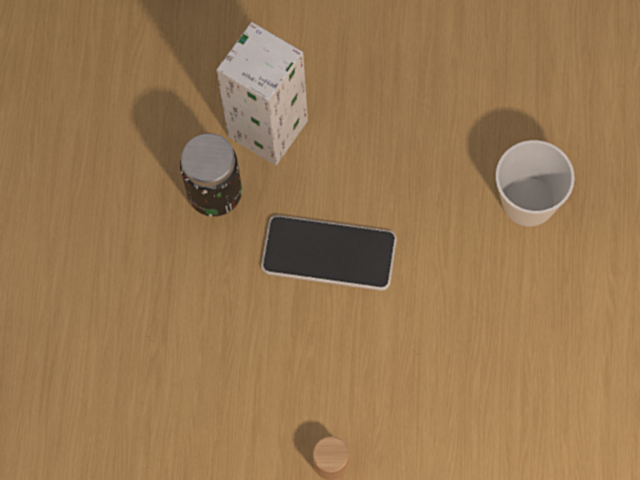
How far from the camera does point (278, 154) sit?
2.180m

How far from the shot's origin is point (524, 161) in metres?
2.150

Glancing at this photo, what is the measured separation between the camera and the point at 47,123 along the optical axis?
2224 mm

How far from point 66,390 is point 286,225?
32.0 cm

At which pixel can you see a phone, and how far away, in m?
(329, 252), 2.155 m

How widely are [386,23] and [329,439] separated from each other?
0.538m

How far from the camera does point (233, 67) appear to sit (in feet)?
6.650

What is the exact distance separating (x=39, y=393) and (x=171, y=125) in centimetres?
36.1

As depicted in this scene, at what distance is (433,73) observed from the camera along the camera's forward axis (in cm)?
223.6

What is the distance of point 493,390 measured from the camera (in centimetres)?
210.5

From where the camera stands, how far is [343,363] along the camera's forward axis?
2119 millimetres

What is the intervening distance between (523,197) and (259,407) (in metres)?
0.399

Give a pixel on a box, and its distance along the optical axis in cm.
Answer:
(263, 93), 201.6 cm

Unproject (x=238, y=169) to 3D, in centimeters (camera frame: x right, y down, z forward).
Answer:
(-9.4, -8.1, 211.9)

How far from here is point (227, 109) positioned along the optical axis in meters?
2.124

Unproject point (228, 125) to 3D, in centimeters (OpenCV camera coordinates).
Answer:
(-10.8, -13.5, 217.3)
